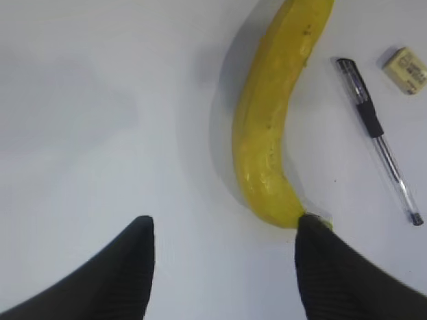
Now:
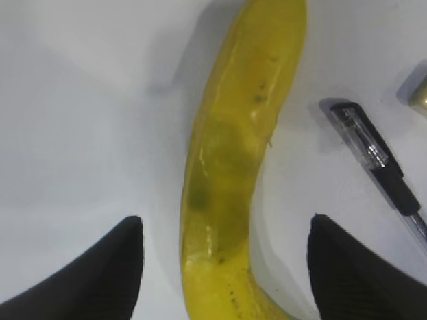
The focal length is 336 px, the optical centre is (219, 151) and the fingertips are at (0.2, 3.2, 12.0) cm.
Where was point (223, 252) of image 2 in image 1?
[271, 121]
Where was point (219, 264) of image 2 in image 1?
[267, 129]
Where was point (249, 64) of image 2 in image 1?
[302, 12]
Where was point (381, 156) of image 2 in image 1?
[363, 96]
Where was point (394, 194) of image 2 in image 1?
[367, 122]
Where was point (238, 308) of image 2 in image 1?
[273, 161]
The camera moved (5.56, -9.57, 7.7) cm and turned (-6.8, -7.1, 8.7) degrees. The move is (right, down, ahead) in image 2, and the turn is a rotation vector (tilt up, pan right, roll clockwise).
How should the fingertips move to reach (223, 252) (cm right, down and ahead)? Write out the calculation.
In image 1: (271, 121)
Lens distortion: small
With the camera's turn undone = (271, 121) rotated by (6.8, 7.1, -8.7) degrees = (307, 68)
Disparity in y = 68 - 252 = -184 px
Pixels from centre = 68 - 151 = -83 px
Depth = (focal length · move down - pixels from centre · move ahead) / disparity = (336 · (-9.57) - (-83) · 7.7) / (-184) = (-3215.52 - (-639.1)) / (-184) = -2576.42 / (-184) = 14.0 cm
Right of the camera = (x - centre x) · depth / focal length = (223 - 219) · 14.0 / 336 = 0.2 cm
Down from the camera = (y - centre y) · depth / focal length = (252 - 151) · 14.0 / 336 = 4.2 cm
From the fingertips = (right, down, depth) - fingertips = (0.2, 4.2, 14.0) - (0.2, 3.2, 12.0) = (0.0, 1.0, 2.0) cm
Between the fingers? maybe
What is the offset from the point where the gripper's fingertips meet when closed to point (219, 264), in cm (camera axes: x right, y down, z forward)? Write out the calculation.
In image 1: (267, 129)
Lens distortion: small
With the camera's turn undone = (267, 129) rotated by (6.8, 7.1, -8.7) degrees = (304, 77)
Disparity in y = 77 - 264 = -187 px
Pixels from centre = 77 - 151 = -74 px
Depth = (focal length · move down - pixels from centre · move ahead) / disparity = (336 · (-9.57) - (-74) · 7.7) / (-187) = (-3215.52 - (-569.8)) / (-187) = -2645.72 / (-187) = 14.1 cm
Right of the camera = (x - centre x) · depth / focal length = (219 - 219) · 14.1 / 336 = 0.0 cm
Down from the camera = (y - centre y) · depth / focal length = (264 - 151) · 14.1 / 336 = 4.7 cm
From the fingertips = (right, down, depth) - fingertips = (0.0, 4.7, 14.1) - (0.2, 3.2, 12.0) = (-0.2, 1.5, 2.1) cm
Between the fingers? no
